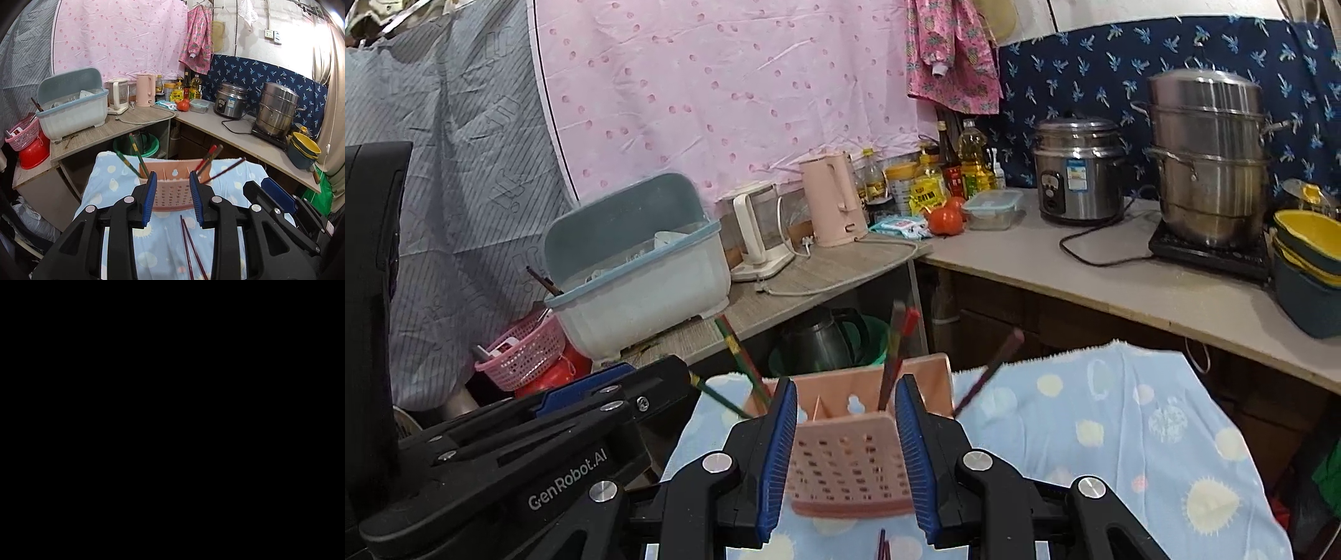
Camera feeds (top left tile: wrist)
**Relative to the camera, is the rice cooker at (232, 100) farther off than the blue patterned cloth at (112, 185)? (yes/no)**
Yes.

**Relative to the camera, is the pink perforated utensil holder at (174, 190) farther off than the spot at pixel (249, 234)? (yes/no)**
Yes.

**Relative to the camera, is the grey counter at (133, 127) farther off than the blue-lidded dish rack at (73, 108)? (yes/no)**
Yes.

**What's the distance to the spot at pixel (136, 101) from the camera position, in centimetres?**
94.8

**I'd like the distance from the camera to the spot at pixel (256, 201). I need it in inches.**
3.6

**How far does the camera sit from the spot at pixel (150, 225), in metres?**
0.305

